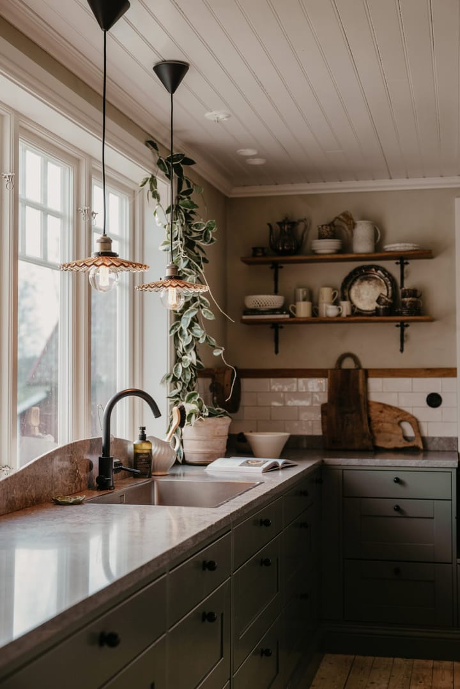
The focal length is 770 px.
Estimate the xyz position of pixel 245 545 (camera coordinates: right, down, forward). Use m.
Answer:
(0.05, 0.66, 2.55)

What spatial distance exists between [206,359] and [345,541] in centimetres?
124

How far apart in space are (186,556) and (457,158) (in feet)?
10.1

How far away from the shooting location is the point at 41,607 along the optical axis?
1.35m

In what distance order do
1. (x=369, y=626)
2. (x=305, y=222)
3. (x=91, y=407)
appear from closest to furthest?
1. (x=91, y=407)
2. (x=369, y=626)
3. (x=305, y=222)

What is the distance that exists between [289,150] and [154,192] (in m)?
0.88

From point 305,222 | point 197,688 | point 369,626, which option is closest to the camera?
point 197,688

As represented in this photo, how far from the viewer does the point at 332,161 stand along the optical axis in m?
4.29

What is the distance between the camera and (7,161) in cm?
261

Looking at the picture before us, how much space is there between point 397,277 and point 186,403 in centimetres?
166

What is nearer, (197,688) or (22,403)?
(197,688)

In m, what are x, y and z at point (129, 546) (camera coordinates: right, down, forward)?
(-0.24, 0.48, 1.85)

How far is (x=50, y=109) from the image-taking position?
270cm

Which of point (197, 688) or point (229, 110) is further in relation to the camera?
point (229, 110)

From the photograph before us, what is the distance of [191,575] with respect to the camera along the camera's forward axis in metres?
2.01

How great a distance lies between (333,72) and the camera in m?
3.02

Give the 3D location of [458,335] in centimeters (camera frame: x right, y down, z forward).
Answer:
(133, -5, 450)

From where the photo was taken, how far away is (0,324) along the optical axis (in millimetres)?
2576

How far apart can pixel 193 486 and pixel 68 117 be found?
153 cm

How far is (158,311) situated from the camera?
381cm

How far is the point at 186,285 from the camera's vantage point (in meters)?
2.87

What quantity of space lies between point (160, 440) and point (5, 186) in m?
1.31

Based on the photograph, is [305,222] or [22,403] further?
[305,222]
